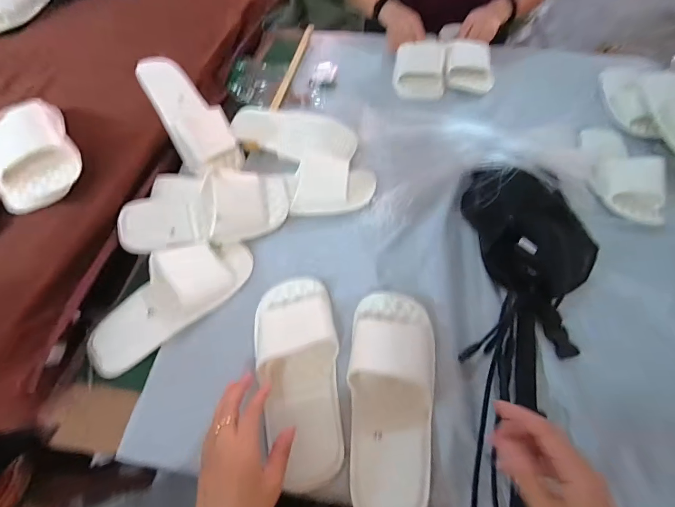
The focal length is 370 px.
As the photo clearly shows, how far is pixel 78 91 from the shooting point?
27.32 inches

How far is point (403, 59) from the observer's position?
2.717 feet

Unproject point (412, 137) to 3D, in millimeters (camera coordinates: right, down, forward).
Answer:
(142, -217, 680)

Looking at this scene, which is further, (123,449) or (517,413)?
(123,449)

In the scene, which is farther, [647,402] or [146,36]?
[146,36]

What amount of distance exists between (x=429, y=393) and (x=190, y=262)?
0.351m

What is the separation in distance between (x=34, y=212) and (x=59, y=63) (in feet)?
1.406

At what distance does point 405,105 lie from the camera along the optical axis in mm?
768

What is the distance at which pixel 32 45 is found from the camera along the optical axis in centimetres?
82.8

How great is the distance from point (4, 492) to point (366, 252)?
703 millimetres

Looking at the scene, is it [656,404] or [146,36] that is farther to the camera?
[146,36]

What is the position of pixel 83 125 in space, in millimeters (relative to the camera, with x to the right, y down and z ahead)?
(-407, -207, 631)

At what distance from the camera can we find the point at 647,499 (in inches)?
14.80

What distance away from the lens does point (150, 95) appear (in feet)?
2.054

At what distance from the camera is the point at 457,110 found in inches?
30.05

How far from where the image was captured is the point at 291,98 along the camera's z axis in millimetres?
805

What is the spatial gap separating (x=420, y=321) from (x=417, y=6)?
989 mm

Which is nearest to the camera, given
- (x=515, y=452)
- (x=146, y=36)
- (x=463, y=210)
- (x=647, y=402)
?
(x=515, y=452)

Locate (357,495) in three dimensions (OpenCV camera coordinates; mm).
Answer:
(22, 243, 388)

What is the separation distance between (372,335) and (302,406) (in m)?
0.115

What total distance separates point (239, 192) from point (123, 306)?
0.707ft

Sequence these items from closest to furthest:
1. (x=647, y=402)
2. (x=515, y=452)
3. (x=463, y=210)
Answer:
(x=515, y=452) < (x=647, y=402) < (x=463, y=210)

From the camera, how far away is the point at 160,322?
0.508 meters
